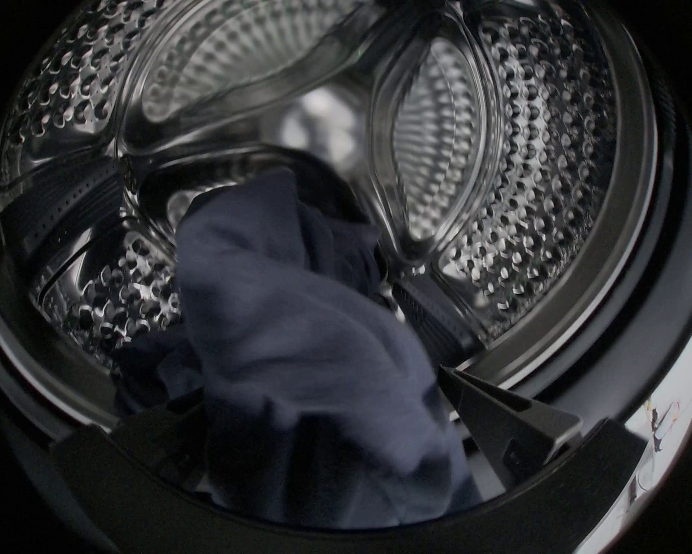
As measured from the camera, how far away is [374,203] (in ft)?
0.71

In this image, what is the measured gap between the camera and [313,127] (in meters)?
0.15

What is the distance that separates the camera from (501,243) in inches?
8.27

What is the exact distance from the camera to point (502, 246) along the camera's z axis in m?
0.21

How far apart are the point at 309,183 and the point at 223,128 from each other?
105 millimetres

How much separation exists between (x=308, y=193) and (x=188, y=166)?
0.14 meters

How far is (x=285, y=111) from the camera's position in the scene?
0.13 meters

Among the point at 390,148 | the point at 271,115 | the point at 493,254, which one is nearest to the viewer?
the point at 271,115

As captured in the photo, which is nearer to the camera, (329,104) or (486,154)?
(329,104)

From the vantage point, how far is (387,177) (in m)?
0.20

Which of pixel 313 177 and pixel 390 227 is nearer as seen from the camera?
pixel 313 177

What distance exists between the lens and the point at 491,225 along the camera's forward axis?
0.22m

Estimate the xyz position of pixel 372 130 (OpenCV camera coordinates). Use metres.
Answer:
(0.026, -0.144, 0.154)

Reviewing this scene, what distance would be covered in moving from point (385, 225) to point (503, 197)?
0.594ft

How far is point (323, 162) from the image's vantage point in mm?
174

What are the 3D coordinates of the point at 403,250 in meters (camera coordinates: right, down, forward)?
(0.086, -0.039, 0.272)

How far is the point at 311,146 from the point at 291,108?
0.04 m
